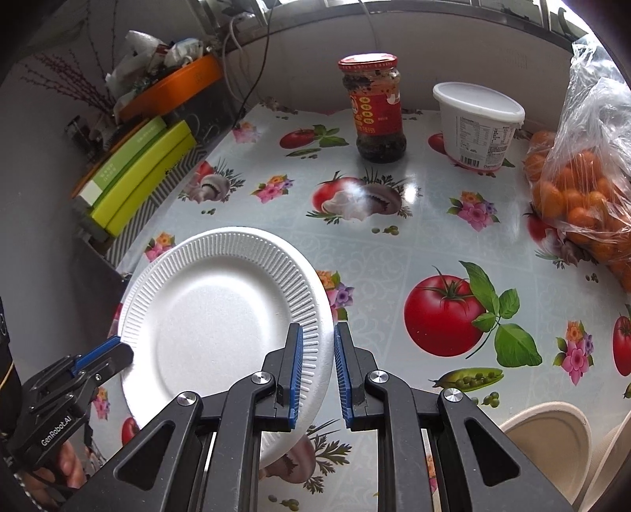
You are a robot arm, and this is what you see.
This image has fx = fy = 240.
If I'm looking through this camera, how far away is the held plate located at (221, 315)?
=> Approximately 15.1 centimetres
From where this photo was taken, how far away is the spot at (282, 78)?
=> Approximately 41.2 centimetres
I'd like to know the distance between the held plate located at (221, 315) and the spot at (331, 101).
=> Approximately 47.1 centimetres
